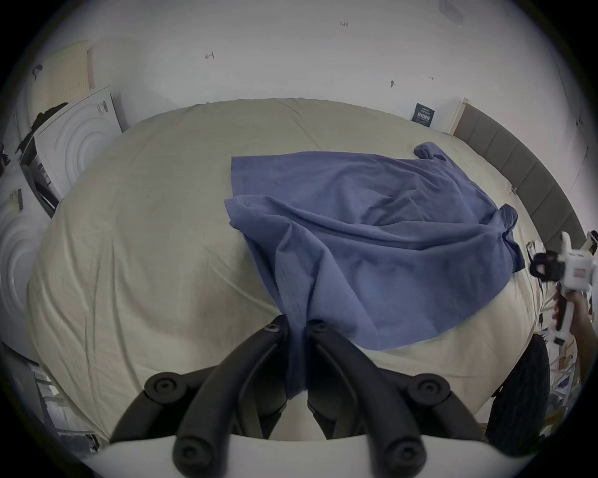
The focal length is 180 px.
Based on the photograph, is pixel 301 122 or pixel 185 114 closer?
pixel 301 122

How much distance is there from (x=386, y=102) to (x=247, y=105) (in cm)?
74.7

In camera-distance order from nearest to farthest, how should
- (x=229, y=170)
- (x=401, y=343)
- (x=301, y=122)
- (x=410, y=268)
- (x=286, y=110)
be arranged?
(x=401, y=343)
(x=410, y=268)
(x=229, y=170)
(x=301, y=122)
(x=286, y=110)

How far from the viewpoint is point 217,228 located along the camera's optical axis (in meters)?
0.20

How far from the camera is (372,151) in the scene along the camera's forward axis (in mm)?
359

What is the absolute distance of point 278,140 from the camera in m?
0.35

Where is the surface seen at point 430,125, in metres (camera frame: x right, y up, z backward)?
(0.844, 0.737, -0.770)

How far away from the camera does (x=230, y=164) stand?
0.28m

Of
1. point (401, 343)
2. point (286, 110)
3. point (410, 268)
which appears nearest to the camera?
point (401, 343)

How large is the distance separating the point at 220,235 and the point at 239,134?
0.30 meters

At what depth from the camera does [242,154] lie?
30.1 cm

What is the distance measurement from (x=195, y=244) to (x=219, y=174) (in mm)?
136

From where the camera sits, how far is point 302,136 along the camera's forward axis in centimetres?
36.7

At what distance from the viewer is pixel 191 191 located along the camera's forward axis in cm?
23.5

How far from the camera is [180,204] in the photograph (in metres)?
0.22

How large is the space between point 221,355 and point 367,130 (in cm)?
62.1

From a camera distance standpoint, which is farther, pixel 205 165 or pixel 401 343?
pixel 205 165

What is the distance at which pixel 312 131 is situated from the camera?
0.39m

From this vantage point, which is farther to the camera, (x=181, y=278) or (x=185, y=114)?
(x=185, y=114)

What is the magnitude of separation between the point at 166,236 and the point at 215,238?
2.95 inches

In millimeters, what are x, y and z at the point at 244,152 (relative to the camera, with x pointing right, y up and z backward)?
(-107, 170, -307)

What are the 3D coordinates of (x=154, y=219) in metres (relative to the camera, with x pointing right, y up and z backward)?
(-0.211, 0.030, -0.201)

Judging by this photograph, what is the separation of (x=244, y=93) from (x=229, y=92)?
0.275 feet
